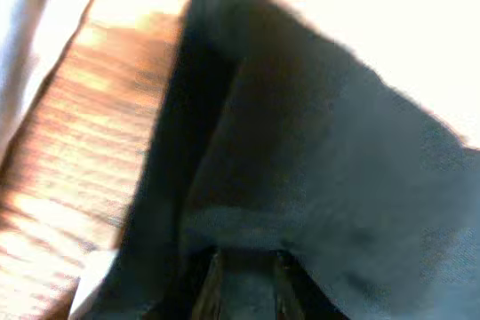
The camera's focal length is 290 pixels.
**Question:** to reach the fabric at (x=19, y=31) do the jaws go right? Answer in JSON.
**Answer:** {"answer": false}

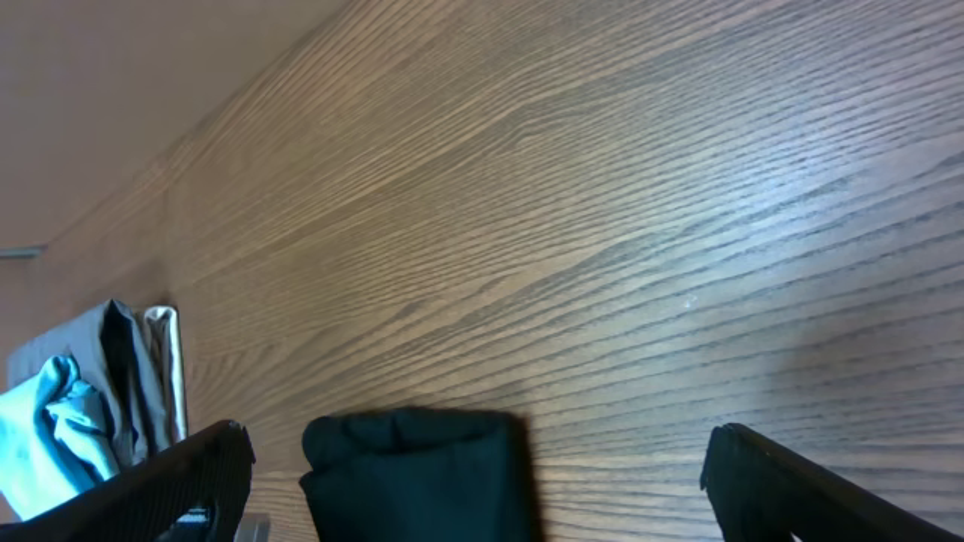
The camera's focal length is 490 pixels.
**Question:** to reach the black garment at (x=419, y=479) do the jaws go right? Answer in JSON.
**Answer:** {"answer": false}

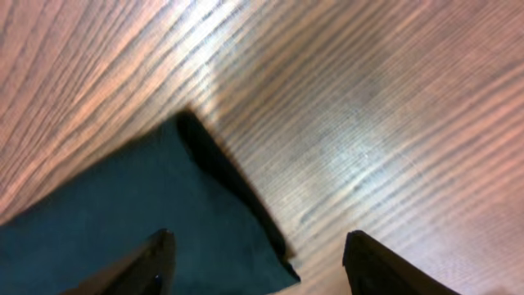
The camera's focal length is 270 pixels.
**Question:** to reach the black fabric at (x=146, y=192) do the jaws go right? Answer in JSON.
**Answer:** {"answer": false}

